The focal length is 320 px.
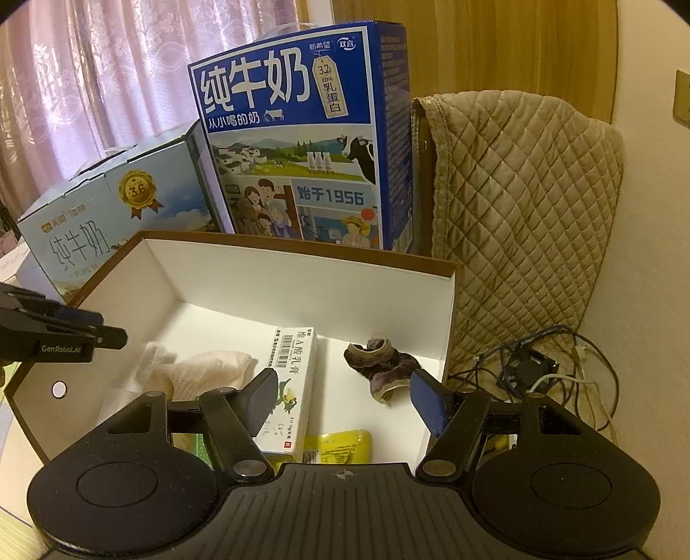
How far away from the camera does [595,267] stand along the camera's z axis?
1.667 feet

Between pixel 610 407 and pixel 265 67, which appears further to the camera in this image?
pixel 610 407

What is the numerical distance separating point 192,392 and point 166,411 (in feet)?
0.64

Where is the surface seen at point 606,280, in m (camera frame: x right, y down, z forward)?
(0.549, -0.038, 0.515)

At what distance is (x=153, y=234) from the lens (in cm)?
30.6

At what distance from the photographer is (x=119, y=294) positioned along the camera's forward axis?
0.979 ft

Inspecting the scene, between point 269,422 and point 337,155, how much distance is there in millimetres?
239

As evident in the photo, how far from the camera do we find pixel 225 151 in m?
0.33

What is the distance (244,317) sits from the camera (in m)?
0.35

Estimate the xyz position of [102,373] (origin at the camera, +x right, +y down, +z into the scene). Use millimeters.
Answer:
(-272, 85, 281)

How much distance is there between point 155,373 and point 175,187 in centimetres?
19.4

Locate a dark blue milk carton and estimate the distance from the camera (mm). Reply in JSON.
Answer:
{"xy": [302, 142], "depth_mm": 285}

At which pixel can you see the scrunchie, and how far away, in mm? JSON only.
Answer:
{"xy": [381, 362], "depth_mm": 256}

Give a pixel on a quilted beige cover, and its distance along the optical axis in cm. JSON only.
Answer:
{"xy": [525, 207], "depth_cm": 42.1}

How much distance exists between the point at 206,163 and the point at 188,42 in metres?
1.00

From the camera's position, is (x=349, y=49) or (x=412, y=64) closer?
(x=349, y=49)

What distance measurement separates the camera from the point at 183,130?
0.940 feet

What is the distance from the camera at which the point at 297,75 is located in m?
0.23

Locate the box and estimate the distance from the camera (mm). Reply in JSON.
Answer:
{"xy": [302, 276], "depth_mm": 271}

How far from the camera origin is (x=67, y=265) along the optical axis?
1.008 ft
